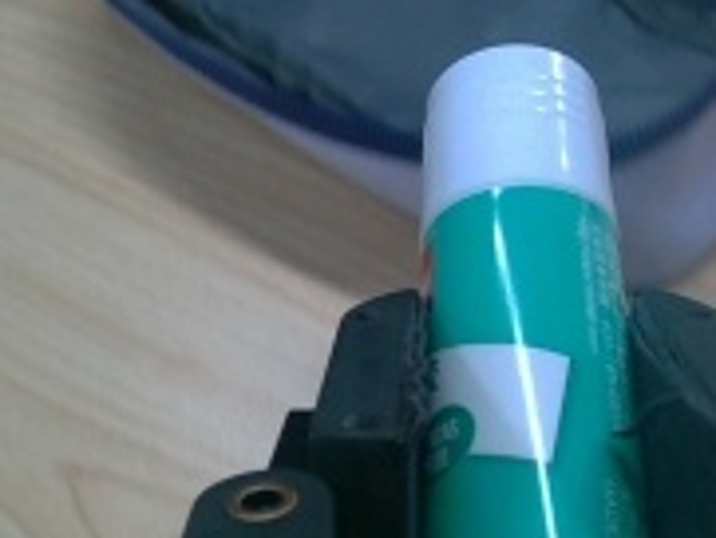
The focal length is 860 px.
- How far away does the glue stick at (524, 413) sit from the point where this was shot?
Options: 2.1 inches | 3.4 inches
- 3.4 inches
- Quick one: how much further out is the point at (191, 89) than the point at (536, 294)?
Options: 6.3 inches | 3.3 inches | 12.0 inches
- 6.3 inches
- Tell me how far into the scene the point at (393, 195) sits, measured from the camera.
Options: 16.1 inches | 3.4 inches | 7.4 inches | 1.6 inches
- 7.4 inches
- How far does the camera sit from the point at (223, 326)?
Options: 7.6 inches | 15.3 inches | 3.8 inches | 31.0 inches
- 7.6 inches
- Which one is less deep in the scene, the point at (650, 9) or the point at (81, 512)?
Options: the point at (81, 512) | the point at (650, 9)
- the point at (81, 512)
- If I'm looking through this camera, how far away is the point at (5, 460)?
Options: 7.1 inches | 10.1 inches | 14.5 inches | 20.8 inches
- 7.1 inches
